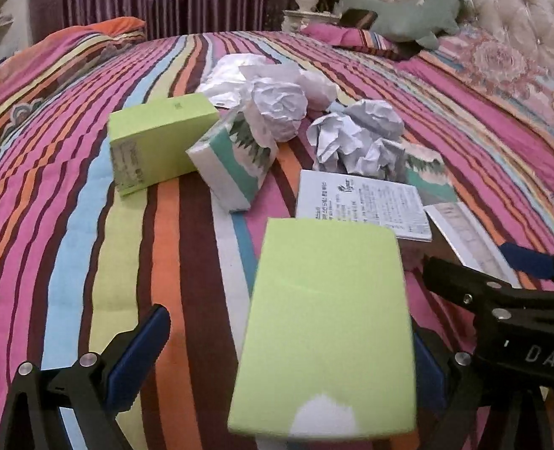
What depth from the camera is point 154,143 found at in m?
0.159

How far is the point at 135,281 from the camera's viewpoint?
0.418 ft

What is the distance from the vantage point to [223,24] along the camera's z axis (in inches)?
77.54

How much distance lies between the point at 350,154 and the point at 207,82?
8.79 inches

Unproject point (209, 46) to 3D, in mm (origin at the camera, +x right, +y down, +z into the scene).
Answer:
(-205, -550, 640)

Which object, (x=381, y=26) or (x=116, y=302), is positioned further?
(x=381, y=26)

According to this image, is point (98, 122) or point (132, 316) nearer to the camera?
point (132, 316)

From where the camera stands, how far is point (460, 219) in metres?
0.139

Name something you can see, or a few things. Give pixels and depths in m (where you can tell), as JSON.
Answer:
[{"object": "white printed box", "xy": [363, 204], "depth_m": 0.139}, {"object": "green plush toy", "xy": [413, 8]}, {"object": "lime green box", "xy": [325, 333], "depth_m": 0.072}]

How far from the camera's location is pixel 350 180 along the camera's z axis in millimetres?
152

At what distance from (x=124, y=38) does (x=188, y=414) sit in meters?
1.361

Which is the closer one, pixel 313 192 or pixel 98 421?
pixel 98 421

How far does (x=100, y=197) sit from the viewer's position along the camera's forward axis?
0.170 m

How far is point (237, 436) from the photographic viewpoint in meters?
0.082

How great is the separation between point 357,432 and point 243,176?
144mm

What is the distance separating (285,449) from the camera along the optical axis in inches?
3.11

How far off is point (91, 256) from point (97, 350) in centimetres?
6.4

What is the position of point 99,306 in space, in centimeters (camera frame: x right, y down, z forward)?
(-9.8, 4.4, 11.3)
